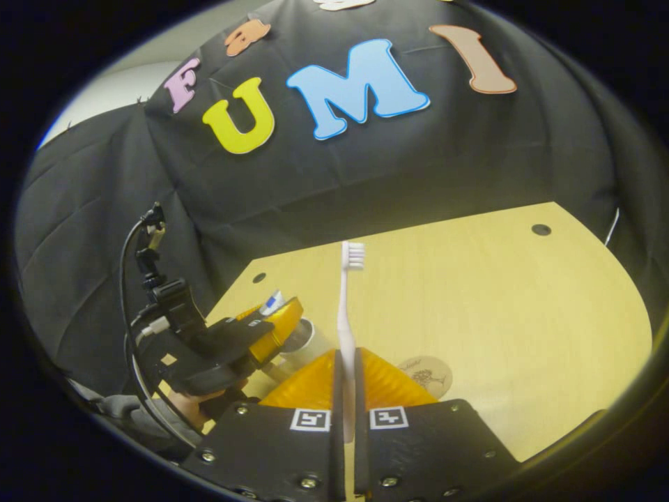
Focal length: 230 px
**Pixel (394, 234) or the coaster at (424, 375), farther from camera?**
Pixel (394, 234), I'd say.

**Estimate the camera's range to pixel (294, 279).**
About 677mm.

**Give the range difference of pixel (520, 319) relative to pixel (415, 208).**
Estimated -387mm.

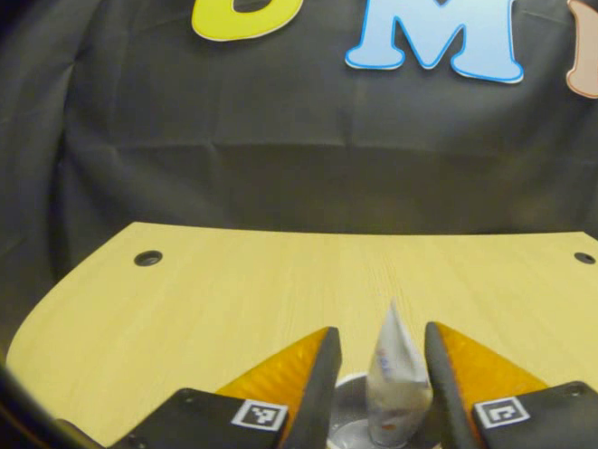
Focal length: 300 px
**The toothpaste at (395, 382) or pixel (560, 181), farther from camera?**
Pixel (560, 181), I'd say.

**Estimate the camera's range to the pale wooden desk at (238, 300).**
About 390mm.

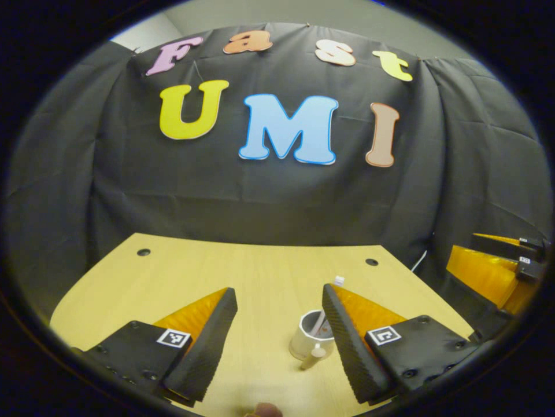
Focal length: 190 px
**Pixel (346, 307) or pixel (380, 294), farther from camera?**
Pixel (380, 294), I'd say.

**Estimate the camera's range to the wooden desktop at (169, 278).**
About 455mm.

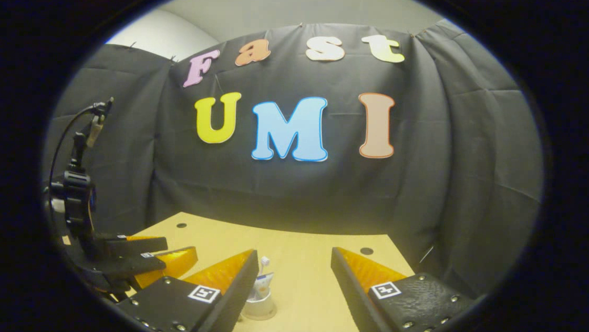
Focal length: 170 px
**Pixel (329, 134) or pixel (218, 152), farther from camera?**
Pixel (218, 152), I'd say.

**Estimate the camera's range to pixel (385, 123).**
About 603mm.

